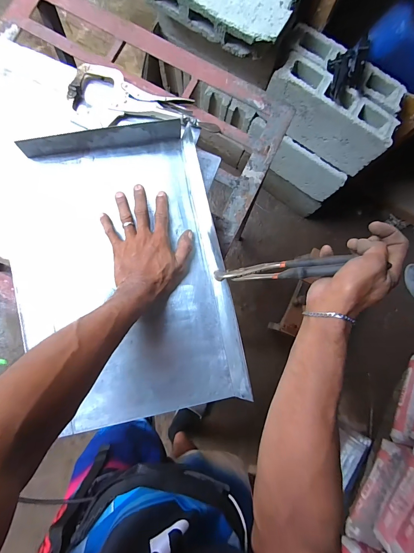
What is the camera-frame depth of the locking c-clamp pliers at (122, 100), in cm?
51.7
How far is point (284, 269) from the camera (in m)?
0.40
